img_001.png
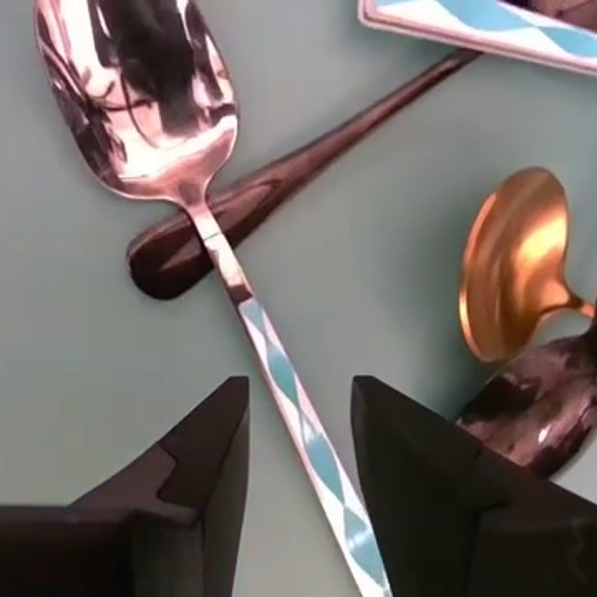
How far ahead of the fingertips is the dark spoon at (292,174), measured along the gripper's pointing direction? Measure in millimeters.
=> around 54 millimetres
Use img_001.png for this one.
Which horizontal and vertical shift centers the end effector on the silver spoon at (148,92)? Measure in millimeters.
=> left by 34 millimetres, then up by 59 millimetres
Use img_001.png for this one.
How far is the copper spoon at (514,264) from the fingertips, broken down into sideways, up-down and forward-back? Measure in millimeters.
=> right by 63 millimetres, then up by 16 millimetres, then forward by 45 millimetres
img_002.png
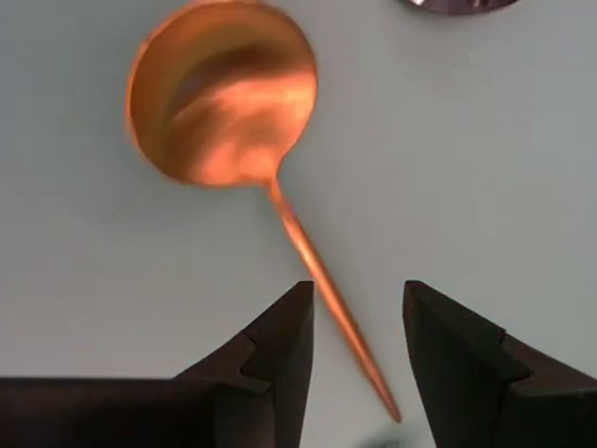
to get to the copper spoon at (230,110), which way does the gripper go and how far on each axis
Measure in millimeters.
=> left by 34 millimetres, then up by 47 millimetres, then forward by 16 millimetres
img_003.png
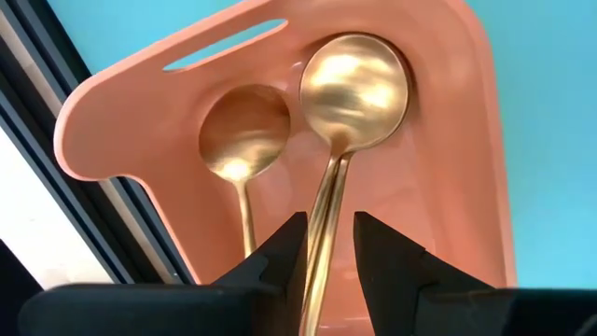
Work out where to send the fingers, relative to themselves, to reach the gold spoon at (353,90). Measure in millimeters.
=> right by 13 millimetres, then up by 43 millimetres, then forward by 41 millimetres
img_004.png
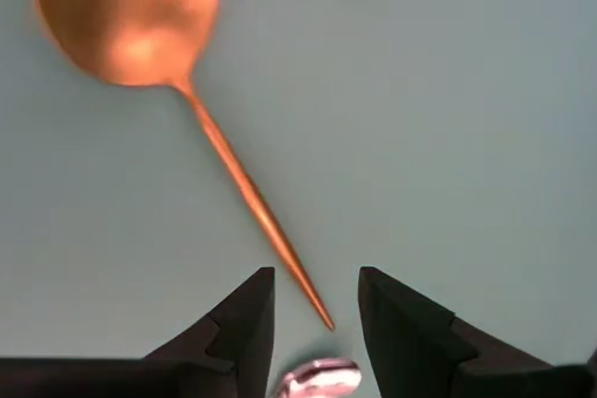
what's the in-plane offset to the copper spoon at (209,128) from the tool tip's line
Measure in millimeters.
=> left by 36 millimetres, then up by 38 millimetres
